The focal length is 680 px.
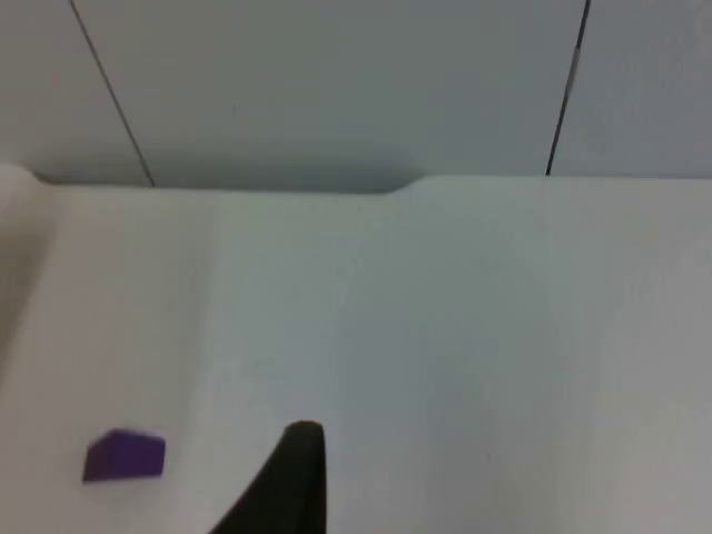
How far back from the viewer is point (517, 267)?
23.48 inches

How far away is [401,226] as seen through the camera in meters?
0.634

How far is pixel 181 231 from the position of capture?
64.7 cm

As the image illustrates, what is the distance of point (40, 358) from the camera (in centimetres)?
56.7

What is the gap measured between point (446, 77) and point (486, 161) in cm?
10.9

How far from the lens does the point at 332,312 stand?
57.9 cm

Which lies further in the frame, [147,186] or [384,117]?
[147,186]

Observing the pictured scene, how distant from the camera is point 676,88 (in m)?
0.564

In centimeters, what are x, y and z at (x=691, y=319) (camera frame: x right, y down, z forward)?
(27.2, 2.7, 55.4)

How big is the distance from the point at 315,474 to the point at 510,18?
1.653 ft

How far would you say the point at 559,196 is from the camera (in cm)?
64.6

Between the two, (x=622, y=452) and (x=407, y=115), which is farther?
(x=407, y=115)

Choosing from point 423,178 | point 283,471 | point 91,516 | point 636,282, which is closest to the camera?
point 283,471

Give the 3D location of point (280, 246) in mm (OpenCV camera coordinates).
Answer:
(-68, -37, 628)

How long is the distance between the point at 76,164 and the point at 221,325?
272 mm

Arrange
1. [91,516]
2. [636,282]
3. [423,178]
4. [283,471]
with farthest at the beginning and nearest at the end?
[423,178] > [636,282] > [91,516] > [283,471]

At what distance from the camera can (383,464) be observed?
1.621 ft

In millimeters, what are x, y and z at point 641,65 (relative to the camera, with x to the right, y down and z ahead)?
(229, -177, 548)

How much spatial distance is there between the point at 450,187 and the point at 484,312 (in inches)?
5.93

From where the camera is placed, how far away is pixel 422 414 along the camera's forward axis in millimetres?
517

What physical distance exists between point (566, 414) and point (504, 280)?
13.1cm

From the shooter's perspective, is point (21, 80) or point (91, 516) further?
point (21, 80)

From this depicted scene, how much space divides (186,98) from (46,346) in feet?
0.822
